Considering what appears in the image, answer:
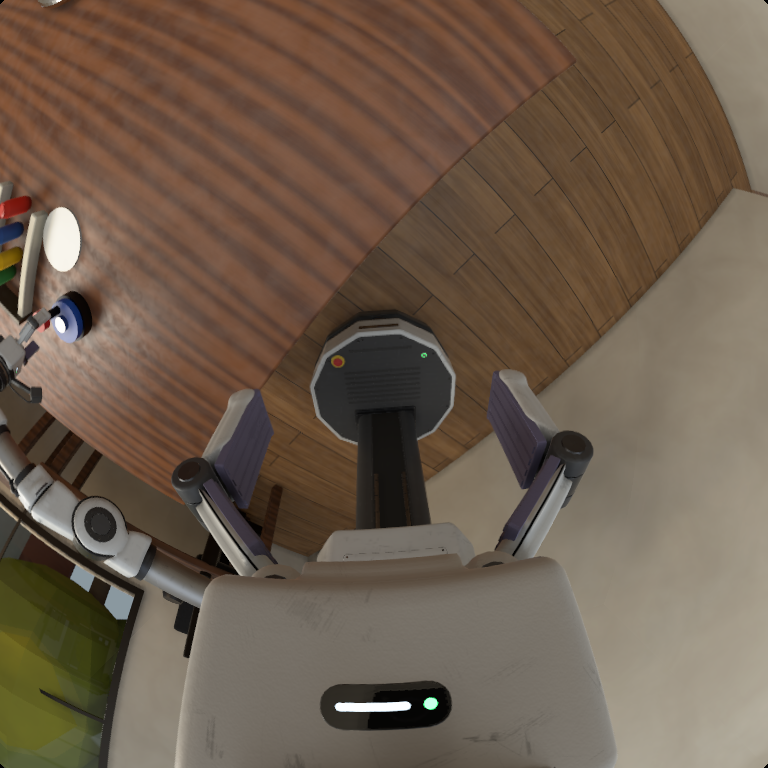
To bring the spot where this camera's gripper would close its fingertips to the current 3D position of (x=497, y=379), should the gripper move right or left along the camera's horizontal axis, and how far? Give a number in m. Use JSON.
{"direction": "right", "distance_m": 0.048}

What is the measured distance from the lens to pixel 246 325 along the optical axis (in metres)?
0.54

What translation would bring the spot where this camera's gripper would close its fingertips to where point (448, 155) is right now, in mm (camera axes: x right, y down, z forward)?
(99, -349, 261)

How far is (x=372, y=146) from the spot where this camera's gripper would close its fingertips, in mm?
435

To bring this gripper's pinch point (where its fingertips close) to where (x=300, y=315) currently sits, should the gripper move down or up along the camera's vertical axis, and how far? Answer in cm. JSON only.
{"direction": "up", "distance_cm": 12.4}

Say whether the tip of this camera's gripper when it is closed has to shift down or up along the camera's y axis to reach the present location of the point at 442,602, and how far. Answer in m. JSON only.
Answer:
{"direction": "down", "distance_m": 0.028}

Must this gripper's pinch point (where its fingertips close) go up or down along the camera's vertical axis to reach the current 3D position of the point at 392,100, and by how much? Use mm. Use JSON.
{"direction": "up", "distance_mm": 419}

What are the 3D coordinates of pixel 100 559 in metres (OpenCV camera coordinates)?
(-0.442, 0.274, 0.317)

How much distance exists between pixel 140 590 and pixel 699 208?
12.787 feet

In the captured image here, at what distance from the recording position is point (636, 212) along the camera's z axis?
104.1 centimetres

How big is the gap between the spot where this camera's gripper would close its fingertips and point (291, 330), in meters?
0.45

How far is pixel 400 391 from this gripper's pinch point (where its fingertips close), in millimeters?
1092

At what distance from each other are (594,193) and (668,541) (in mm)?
1375

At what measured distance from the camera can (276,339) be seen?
556mm

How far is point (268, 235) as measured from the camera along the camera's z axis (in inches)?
17.88

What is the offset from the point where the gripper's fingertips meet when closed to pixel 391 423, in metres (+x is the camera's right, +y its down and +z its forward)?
(0.031, 0.139, 1.065)

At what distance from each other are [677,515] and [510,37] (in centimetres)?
134.6

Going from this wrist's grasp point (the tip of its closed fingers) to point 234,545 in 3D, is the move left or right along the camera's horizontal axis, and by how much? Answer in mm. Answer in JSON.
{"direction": "left", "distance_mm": 36}

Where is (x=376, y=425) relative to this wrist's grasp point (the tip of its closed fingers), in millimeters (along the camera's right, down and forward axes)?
(-25, 146, 1061)

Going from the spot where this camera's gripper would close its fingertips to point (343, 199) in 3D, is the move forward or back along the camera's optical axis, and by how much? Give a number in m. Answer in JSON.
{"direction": "forward", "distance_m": 0.296}
